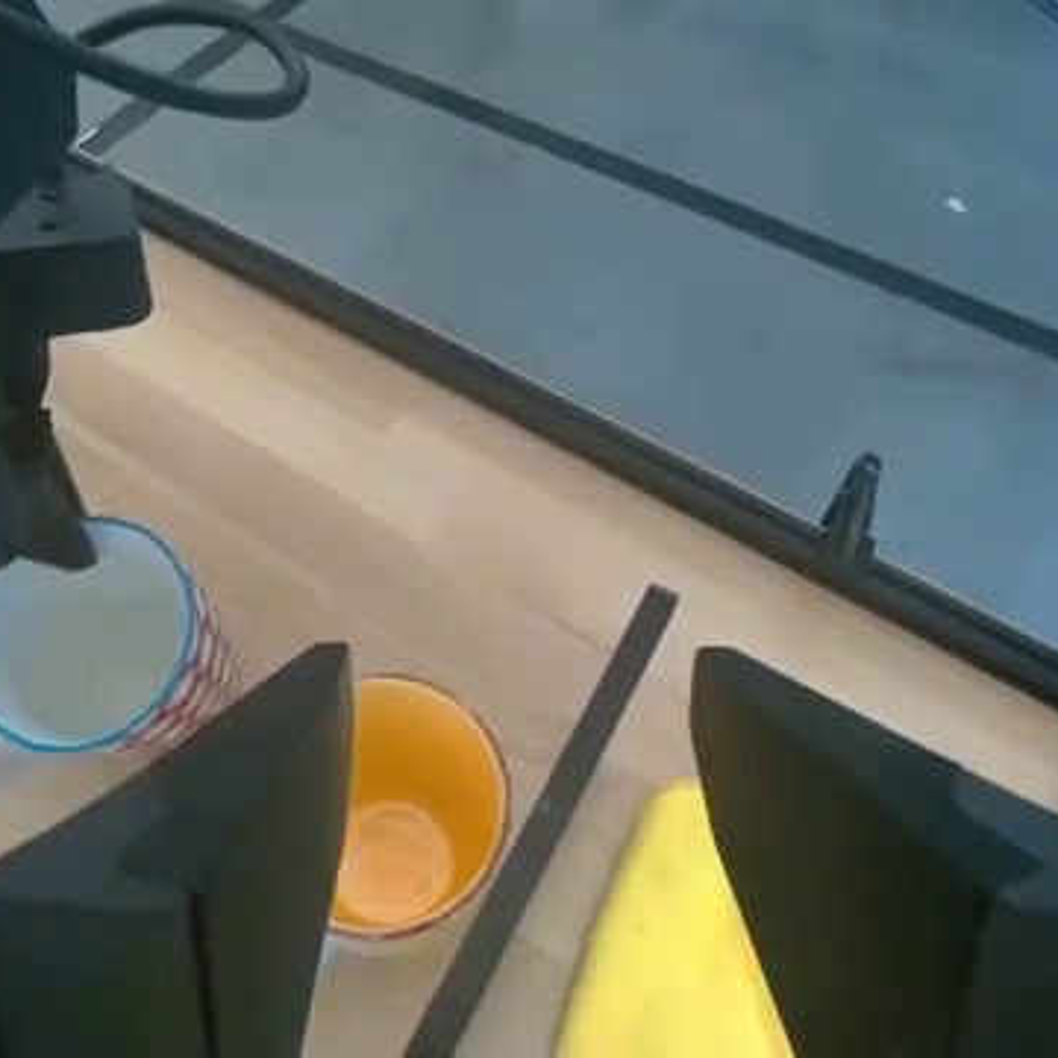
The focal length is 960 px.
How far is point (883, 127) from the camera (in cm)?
212.6
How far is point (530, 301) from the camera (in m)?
1.839
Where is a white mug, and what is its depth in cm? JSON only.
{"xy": [92, 648], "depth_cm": 34.5}
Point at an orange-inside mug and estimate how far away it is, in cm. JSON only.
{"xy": [427, 827], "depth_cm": 40.0}
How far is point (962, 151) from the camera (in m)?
2.079
